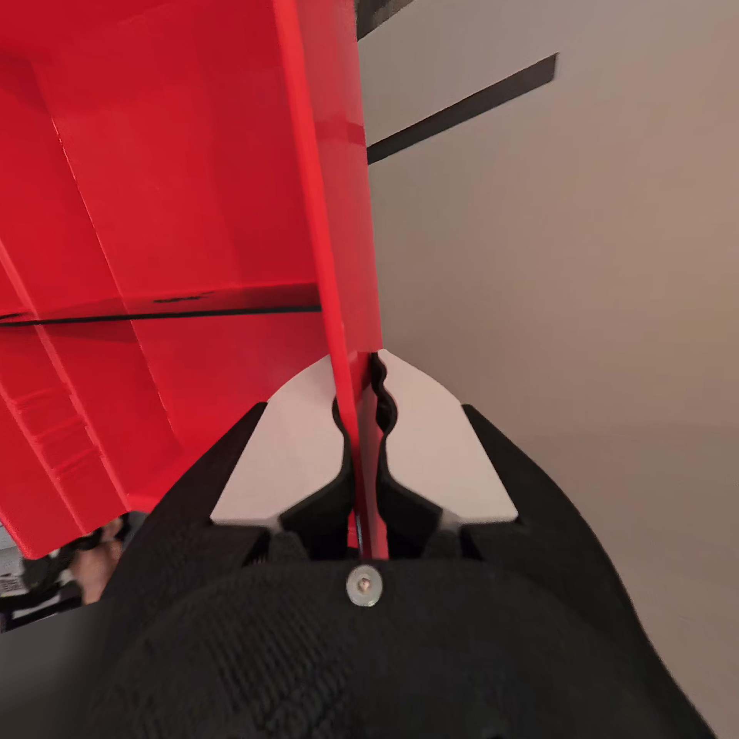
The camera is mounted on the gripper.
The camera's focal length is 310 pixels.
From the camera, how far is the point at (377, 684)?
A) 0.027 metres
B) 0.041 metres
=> B)
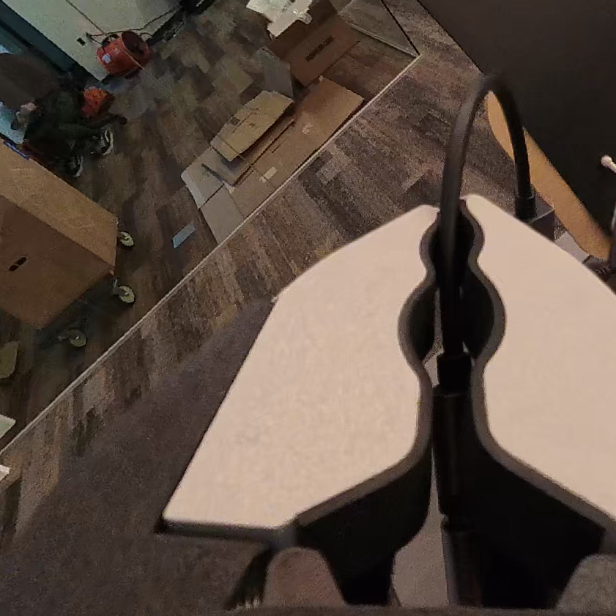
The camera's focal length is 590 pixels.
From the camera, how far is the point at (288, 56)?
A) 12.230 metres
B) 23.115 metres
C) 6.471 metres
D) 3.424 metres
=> D)
